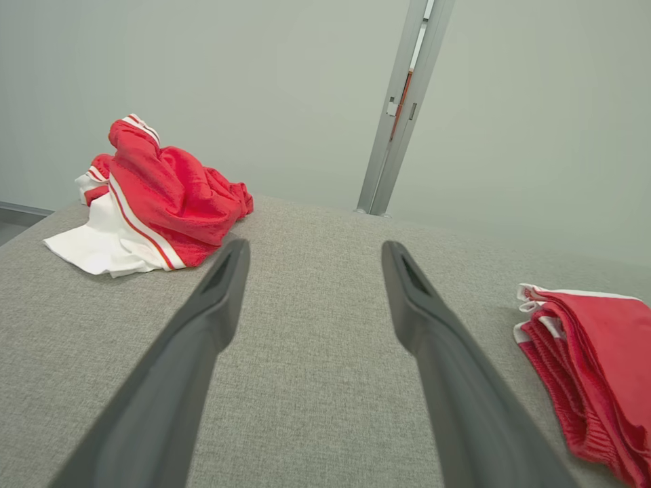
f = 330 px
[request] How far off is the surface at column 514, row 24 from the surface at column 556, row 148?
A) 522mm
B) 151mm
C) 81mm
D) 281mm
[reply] D)
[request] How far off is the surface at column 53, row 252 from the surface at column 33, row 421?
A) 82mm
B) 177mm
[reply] B)
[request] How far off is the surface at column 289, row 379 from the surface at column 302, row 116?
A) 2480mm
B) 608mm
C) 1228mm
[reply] B)
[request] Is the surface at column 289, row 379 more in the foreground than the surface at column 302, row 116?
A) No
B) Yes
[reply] B)
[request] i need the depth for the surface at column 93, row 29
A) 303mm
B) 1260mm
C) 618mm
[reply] C)
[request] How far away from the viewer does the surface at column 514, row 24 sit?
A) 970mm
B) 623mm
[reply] B)
